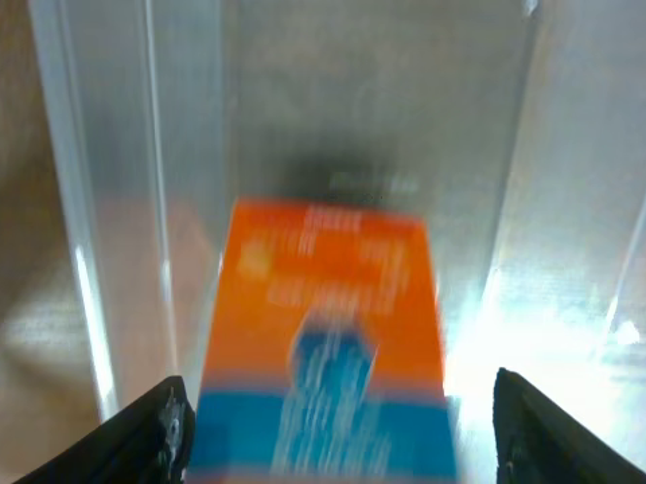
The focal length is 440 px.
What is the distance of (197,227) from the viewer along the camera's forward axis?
18.3cm

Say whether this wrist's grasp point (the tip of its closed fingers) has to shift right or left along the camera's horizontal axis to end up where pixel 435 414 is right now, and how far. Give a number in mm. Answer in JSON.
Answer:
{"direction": "right", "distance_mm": 26}

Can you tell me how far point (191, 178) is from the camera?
0.17 meters

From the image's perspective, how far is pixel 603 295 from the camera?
19.6 cm

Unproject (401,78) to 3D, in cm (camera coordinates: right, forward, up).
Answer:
(2.9, 16.2, 6.1)

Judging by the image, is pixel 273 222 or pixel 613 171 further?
pixel 613 171

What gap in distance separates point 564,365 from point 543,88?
132 millimetres

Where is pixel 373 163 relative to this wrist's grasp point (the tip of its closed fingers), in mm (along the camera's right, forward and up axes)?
(20, 78, 66)

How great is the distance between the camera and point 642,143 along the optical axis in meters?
0.17

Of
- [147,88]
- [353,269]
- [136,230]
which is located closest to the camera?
[353,269]

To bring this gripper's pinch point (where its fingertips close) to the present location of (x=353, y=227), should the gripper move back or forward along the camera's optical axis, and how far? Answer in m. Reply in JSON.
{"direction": "forward", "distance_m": 0.044}

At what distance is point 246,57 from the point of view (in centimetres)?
15.9

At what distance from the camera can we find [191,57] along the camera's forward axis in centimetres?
15.8

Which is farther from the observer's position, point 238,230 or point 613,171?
point 613,171

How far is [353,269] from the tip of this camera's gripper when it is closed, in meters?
0.04

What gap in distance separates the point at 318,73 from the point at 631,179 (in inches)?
5.27

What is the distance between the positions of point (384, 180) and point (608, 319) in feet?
0.41

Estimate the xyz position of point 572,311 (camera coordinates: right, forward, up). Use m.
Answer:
(0.115, 0.199, -0.032)

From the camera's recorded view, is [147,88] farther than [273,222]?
Yes

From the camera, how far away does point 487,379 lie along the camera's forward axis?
21.3 cm

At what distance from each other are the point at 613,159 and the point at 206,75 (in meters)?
0.16

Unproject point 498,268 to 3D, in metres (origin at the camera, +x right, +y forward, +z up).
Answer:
(0.077, 0.191, -0.011)

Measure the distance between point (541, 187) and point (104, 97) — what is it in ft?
0.57

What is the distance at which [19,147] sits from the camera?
170 millimetres

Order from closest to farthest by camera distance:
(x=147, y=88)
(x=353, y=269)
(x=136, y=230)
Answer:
(x=353, y=269) < (x=147, y=88) < (x=136, y=230)

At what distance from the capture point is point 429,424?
0.323 ft

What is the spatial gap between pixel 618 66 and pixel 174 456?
19.2 centimetres
